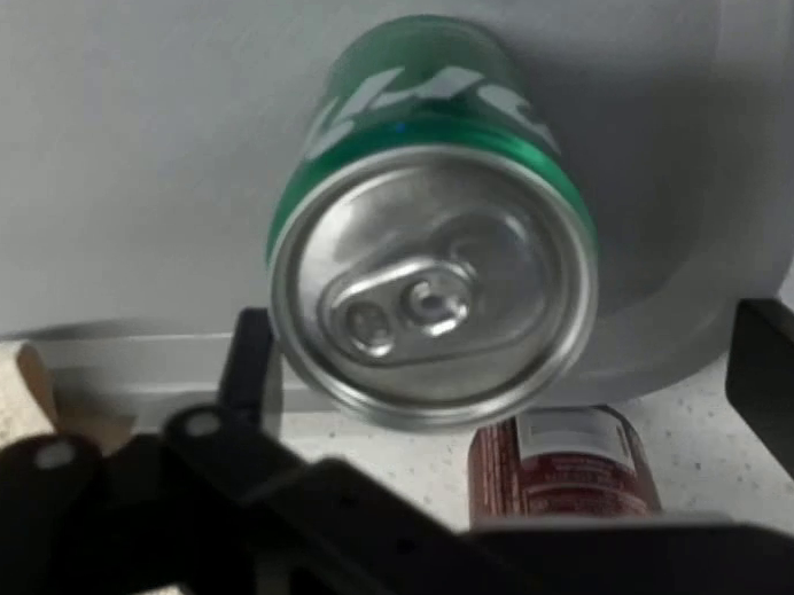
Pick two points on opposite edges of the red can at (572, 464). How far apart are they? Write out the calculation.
Actual span ≈ 5.3 cm
Edge pixels: (467, 470), (645, 460)
Span in the image = √((645 − 467)² + (470 − 460)²) = 178 px
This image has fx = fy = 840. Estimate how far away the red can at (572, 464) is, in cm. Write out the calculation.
Depth = focal length × actual span ÷ span in the image = 840 × 5.3 ÷ 178 = 25.0 cm
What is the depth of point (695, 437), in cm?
27.3
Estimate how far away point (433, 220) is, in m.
0.136
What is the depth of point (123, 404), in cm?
26.9
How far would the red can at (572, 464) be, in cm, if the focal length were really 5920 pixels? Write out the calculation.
Depth = focal length × actual span ÷ span in the image = 5920 × 5.3 ÷ 178 = 176.3 cm
